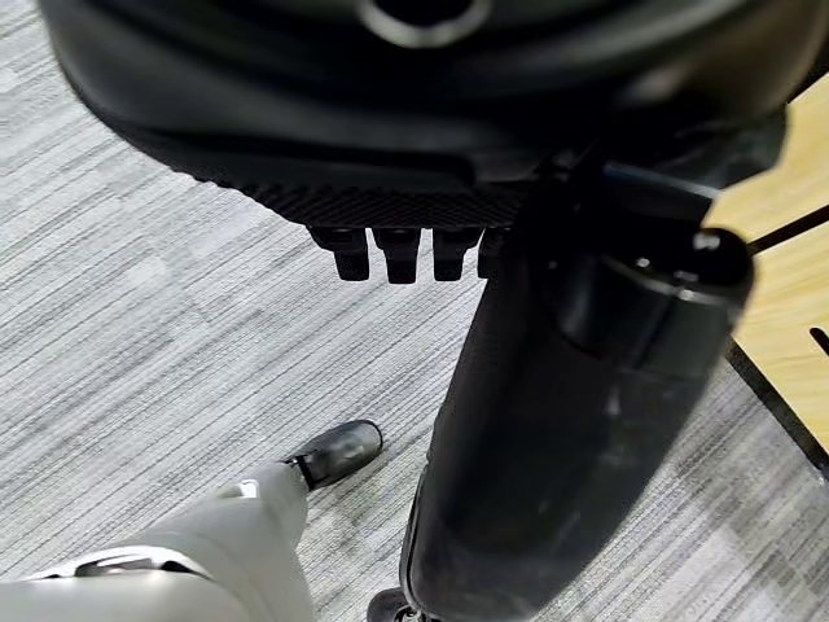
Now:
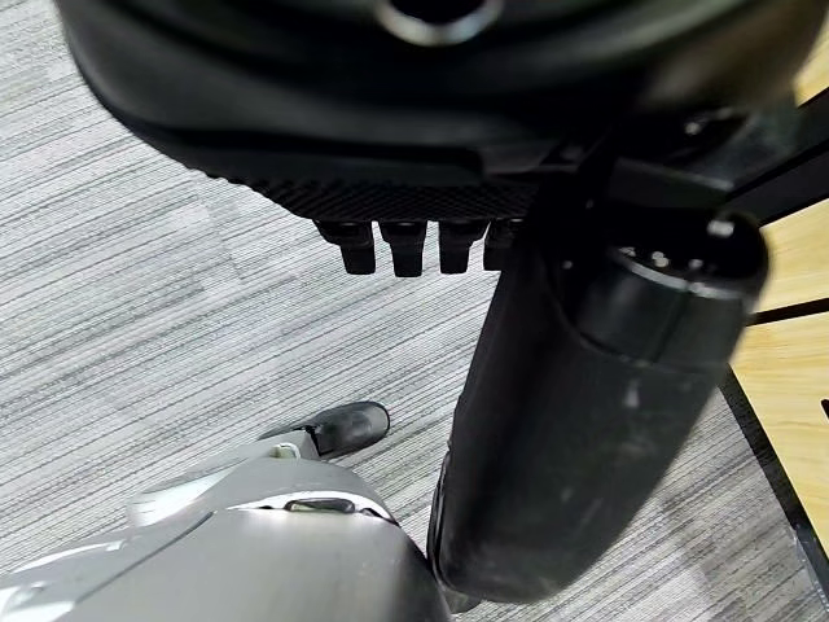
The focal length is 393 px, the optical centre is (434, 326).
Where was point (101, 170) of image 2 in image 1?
[54, 243]
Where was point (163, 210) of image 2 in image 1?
[121, 270]
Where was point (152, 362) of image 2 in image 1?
[133, 421]
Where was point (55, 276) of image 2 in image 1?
[24, 355]
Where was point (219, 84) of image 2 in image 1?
on the gripper
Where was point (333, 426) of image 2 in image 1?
[324, 452]
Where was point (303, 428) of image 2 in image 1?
[294, 459]
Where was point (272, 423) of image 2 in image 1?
[264, 460]
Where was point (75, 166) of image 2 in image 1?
[29, 244]
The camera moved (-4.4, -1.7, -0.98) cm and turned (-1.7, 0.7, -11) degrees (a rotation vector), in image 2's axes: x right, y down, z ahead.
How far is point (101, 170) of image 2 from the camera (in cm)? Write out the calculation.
In image 1: (54, 243)
Lens distortion: small
Corrected for the turn = (54, 243) rotated by (1.7, -0.7, 11) degrees = (65, 157)
Parallax in x = 65 - 101 = -36 px
Pixels from centre = 65 - 434 = -369 px
Depth = (focal length * move right - pixels from centre * move ahead) / parallax = (393 * (-4.4) - (-369) * (-0.98)) / (-36) = (-1729.2 - 361.62) / (-36) = -2090.82 / (-36) = 58.1 cm
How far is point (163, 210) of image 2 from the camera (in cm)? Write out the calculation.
In image 1: (121, 270)
Lens distortion: small
Corrected for the turn = (121, 270) rotated by (1.7, -0.7, 11) degrees = (129, 197)
Parallax in x = 129 - 163 = -34 px
Pixels from centre = 129 - 434 = -305 px
Depth = (focal length * move right - pixels from centre * move ahead) / parallax = (393 * (-4.4) - (-305) * (-0.98)) / (-34) = (-1729.2 - 298.9) / (-34) = -2028.1 / (-34) = 59.6 cm
